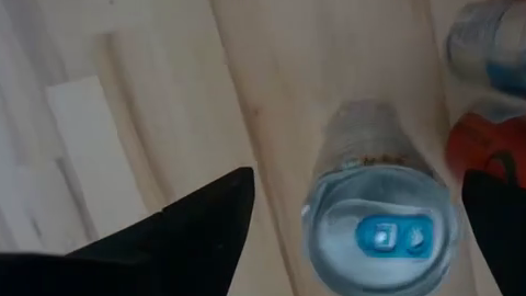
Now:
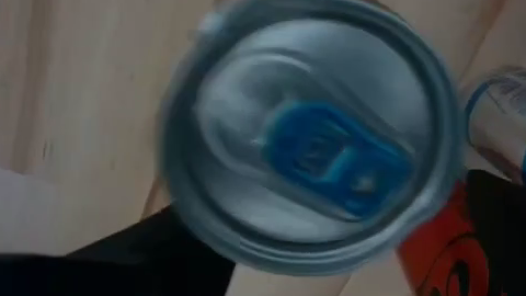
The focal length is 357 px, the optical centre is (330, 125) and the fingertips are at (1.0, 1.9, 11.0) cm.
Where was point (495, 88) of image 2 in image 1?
[454, 36]
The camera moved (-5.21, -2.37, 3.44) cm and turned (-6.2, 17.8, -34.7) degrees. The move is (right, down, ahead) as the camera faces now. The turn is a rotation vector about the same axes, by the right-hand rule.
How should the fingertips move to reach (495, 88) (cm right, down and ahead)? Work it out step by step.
Same point in image 1: (454, 36)
Lens distortion: small
Without the rotation = (454, 36) rotated by (6.2, -17.8, 34.7) degrees = (383, 55)
Shift in x = 383 − 495 = -112 px
Pixels from centre = 383 − 330 = 53 px
Depth = (focal length × move right − pixels from centre × move ahead) / shift = (357 × (-5.21) − 53 × 3.44) / (-112) = (-1859.97 − 182.32) / (-112) = -2042.29 / (-112) = 18.2 cm
Right of the camera = (x − centre x) × depth / focal length = (495 − 330) × 18.2 / 357 = 8.4 cm
Down from the camera = (y − centre y) × depth / focal length = (88 − 125) × 18.2 / 357 = -1.9 cm
Offset = (right, down, depth) − fingertips = (8.4, -1.9, 18.2) − (1.0, 1.9, 11.0) = (7.4, -3.8, 7.2) cm
Would the fingertips close on that exact spot? no
